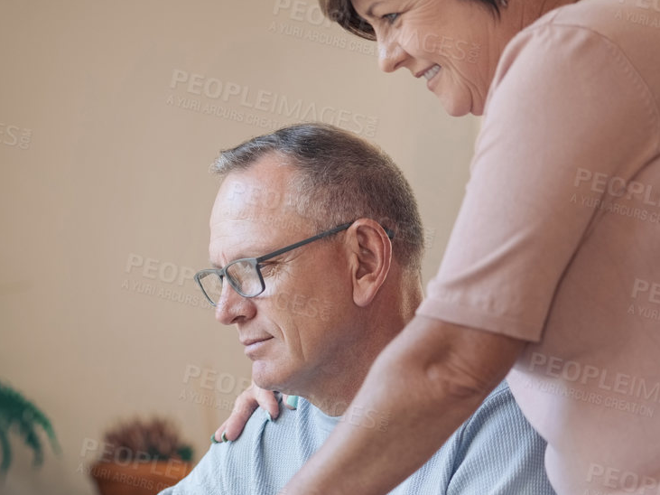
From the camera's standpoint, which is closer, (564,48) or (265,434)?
(564,48)

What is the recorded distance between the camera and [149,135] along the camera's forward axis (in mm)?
3522

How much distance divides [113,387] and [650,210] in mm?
2498

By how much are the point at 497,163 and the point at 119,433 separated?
2224mm

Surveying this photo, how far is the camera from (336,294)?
63.1 inches

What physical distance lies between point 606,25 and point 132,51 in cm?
253

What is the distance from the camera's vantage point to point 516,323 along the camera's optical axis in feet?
3.51

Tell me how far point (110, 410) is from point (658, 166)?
8.18ft

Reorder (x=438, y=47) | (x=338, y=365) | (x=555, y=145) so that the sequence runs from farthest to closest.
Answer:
(x=338, y=365) > (x=438, y=47) > (x=555, y=145)

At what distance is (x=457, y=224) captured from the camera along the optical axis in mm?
1114

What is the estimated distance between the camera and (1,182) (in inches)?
134

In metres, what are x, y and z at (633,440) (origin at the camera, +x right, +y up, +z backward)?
(0.23, -0.15, -1.09)

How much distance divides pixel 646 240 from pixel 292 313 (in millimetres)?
583

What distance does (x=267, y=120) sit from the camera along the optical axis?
11.7 ft

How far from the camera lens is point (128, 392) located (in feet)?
11.3

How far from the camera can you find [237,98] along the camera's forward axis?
11.7 feet

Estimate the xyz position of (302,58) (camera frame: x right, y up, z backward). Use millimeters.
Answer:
(-71, 482, -3635)

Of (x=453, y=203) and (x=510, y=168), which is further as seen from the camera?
(x=453, y=203)

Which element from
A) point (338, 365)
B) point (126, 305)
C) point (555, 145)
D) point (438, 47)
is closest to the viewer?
point (555, 145)

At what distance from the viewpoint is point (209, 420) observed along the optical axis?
11.4 feet

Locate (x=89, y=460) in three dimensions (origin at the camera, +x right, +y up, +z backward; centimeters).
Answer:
(-58, -51, -335)

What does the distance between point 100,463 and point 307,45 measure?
121 centimetres

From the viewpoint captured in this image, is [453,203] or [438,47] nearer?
[438,47]
